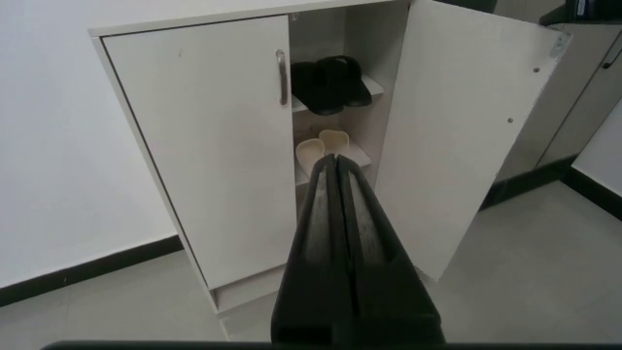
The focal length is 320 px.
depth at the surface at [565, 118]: 1.078 meters
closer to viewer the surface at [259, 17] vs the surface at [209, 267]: The surface at [259, 17]
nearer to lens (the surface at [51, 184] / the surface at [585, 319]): The surface at [51, 184]
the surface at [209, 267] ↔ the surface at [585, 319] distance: 1.180 meters
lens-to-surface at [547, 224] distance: 1.254 meters
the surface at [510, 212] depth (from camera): 1.291 meters
